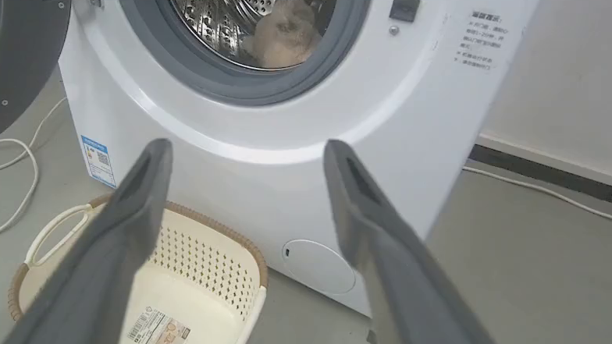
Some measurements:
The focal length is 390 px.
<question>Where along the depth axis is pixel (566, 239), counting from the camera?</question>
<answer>85.5 centimetres.</answer>
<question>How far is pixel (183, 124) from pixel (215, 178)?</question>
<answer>9.6 centimetres.</answer>
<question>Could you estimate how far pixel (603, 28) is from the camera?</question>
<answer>75.8 centimetres.</answer>
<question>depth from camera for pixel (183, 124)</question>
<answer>55.3 centimetres.</answer>
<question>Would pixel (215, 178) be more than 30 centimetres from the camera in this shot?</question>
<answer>Yes.</answer>
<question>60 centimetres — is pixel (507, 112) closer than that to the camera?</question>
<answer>No.</answer>
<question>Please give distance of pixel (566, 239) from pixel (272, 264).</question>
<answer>60.3 centimetres.</answer>
